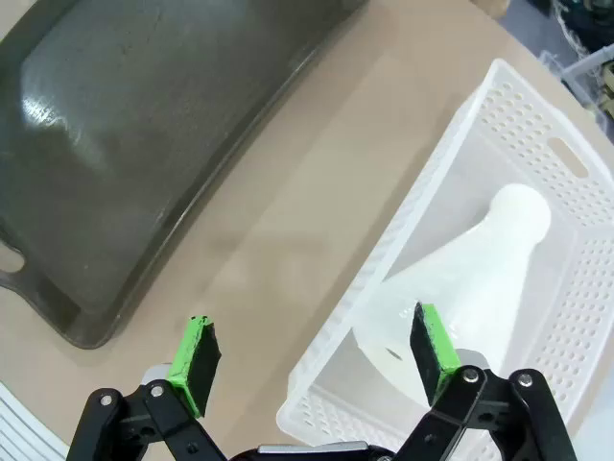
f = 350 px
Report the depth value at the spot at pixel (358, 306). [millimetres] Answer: about 183 mm
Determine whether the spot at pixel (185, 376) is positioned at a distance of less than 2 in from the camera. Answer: no
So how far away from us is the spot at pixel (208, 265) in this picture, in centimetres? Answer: about 24.0 cm
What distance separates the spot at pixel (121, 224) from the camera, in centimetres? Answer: about 23.2 cm
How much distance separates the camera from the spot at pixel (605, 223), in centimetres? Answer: about 24.8 cm
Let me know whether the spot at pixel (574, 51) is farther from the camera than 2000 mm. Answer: no
